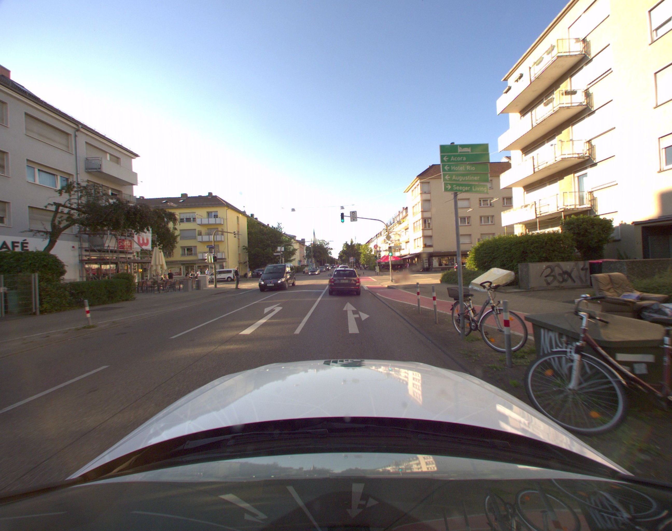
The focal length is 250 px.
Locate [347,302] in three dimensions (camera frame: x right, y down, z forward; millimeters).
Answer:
(274, 1621, 10602)

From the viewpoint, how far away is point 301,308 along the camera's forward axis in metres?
9.16

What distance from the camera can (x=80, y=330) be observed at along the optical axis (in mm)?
7238

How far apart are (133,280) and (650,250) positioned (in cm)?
2458

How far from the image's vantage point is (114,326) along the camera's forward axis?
7.58 meters

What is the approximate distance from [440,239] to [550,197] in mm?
22484

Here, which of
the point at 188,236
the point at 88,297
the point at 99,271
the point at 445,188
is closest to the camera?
the point at 445,188

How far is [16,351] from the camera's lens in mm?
5411

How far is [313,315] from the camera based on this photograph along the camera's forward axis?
7.73 meters

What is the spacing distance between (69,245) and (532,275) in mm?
27665

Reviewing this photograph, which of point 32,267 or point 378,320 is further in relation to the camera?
point 32,267

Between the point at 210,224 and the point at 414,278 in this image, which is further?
the point at 210,224

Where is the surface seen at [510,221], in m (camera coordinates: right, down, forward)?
(12.09, -3.02, 17.93)

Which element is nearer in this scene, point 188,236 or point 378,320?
point 378,320

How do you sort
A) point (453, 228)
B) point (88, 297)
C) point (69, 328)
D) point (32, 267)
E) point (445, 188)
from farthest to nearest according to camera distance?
1. point (453, 228)
2. point (88, 297)
3. point (32, 267)
4. point (69, 328)
5. point (445, 188)

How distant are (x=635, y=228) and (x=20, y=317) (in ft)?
80.4

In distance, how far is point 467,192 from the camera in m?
5.15

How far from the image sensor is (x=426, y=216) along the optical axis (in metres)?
38.9

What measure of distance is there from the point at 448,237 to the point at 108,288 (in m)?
38.9

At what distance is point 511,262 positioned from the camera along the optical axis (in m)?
14.1

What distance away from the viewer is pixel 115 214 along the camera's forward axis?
1276 cm

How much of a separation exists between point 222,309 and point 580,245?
16747mm

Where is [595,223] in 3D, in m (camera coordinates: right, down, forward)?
(12.11, -1.88, 11.94)
